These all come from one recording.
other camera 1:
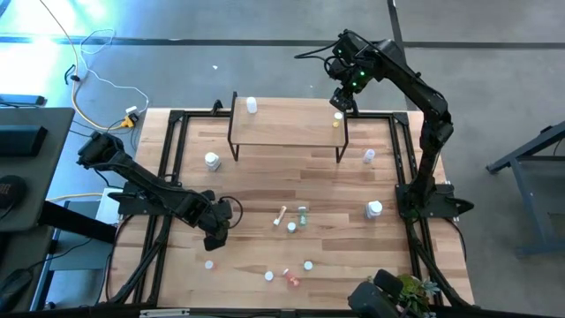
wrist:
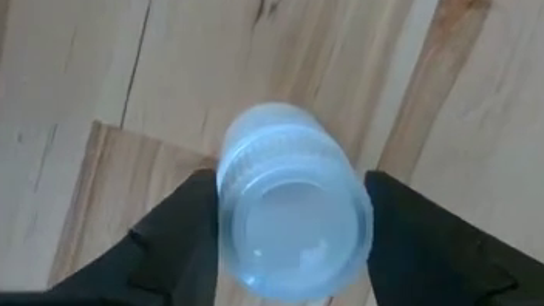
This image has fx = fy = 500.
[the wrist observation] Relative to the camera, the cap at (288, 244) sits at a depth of 0.095 m.
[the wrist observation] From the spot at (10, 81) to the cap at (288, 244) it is 0.107 m.
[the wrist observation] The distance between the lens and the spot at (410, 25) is 0.153 m.
